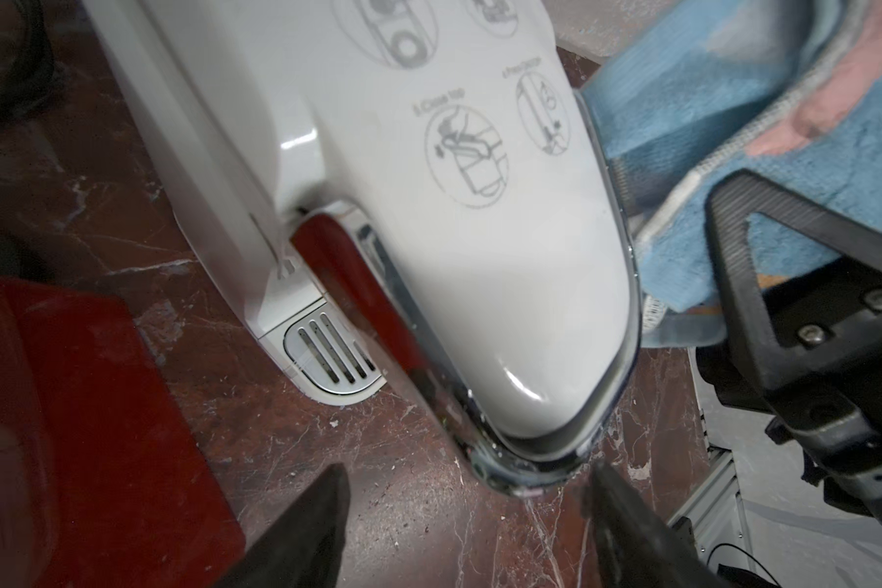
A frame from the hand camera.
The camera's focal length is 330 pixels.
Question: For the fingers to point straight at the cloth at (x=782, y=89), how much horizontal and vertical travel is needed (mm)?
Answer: right 99 millimeters; up 95 millimeters

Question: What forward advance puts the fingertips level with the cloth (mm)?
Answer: 58 millimeters

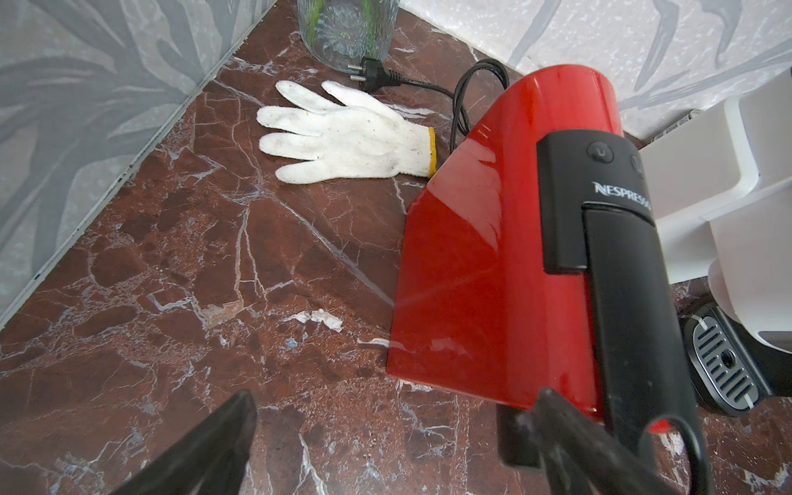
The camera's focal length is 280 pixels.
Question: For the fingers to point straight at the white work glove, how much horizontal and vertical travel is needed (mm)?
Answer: left 45 millimeters; up 44 millimeters

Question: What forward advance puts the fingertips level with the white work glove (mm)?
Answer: 290 millimeters

